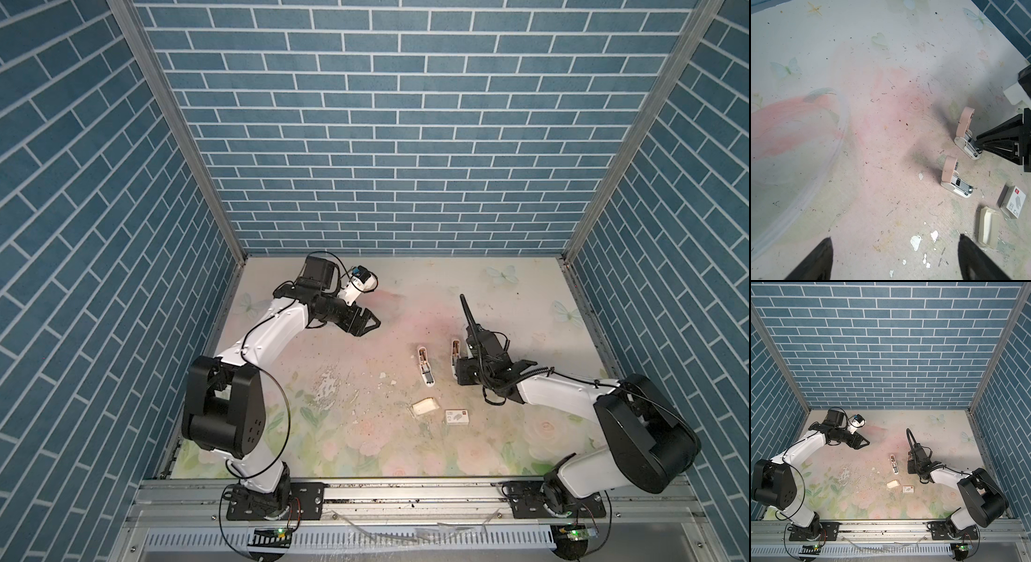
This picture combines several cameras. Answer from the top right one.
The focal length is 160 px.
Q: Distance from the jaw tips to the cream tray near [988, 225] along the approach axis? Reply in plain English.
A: Looking down the gripper's axis, the fingertips are behind the cream tray near [988, 225] by 14 centimetres.
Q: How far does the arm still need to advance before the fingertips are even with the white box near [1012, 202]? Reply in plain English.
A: Ignoring sideways offset, the white box near [1012, 202] is ahead of the fingertips along the gripper's axis by 17 centimetres.
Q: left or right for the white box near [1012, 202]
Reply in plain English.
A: The lateral correction needed for the white box near [1012, 202] is to the right.
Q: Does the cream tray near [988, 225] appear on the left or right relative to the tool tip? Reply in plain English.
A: The lateral correction needed for the cream tray near [988, 225] is to the right.
